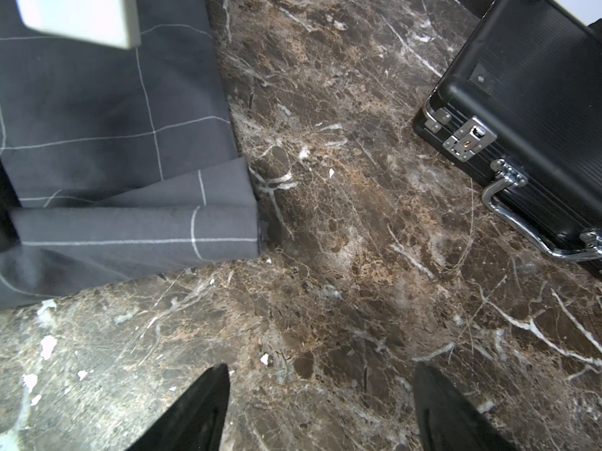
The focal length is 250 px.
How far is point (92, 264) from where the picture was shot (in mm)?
160

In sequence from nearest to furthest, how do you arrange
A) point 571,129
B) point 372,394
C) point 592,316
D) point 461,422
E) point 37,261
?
1. point 461,422
2. point 37,261
3. point 372,394
4. point 571,129
5. point 592,316

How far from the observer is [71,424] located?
16.6 cm

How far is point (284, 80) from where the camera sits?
257 mm

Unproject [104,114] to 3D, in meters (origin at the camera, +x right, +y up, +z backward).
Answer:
(-0.159, 0.084, -0.219)

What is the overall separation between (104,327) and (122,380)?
3.5 centimetres

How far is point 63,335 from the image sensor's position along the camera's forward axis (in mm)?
177

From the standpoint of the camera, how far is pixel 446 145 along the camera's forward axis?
243 mm

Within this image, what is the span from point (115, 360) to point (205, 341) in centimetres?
5.6

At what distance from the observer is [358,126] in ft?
0.841

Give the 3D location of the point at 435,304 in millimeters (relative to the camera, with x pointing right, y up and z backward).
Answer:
(121, -66, -217)

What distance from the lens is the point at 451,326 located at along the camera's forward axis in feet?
0.701

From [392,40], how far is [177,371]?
1.234 ft

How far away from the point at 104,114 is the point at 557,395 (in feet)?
1.487

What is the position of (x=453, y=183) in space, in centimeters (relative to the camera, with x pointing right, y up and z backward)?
(16.0, 4.1, -25.5)

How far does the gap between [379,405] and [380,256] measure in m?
0.109

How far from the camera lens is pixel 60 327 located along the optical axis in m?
0.178

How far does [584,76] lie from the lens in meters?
0.238

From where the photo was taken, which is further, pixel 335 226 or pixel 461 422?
pixel 335 226

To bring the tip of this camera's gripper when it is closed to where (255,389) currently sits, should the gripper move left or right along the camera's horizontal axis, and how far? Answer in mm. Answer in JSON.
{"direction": "left", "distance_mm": 39}

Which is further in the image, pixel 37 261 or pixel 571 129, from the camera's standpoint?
pixel 571 129

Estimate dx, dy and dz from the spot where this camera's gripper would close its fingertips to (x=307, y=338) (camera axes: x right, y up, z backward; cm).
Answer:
(-0.2, -2.9, -10.1)

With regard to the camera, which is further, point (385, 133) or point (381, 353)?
point (385, 133)

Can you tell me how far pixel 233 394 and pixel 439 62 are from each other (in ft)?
1.262

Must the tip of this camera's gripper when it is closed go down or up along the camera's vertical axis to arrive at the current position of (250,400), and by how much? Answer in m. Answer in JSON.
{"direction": "down", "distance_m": 0.063}

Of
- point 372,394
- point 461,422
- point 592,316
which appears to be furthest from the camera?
point 592,316

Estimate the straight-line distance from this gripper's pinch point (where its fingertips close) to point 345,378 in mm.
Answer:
116
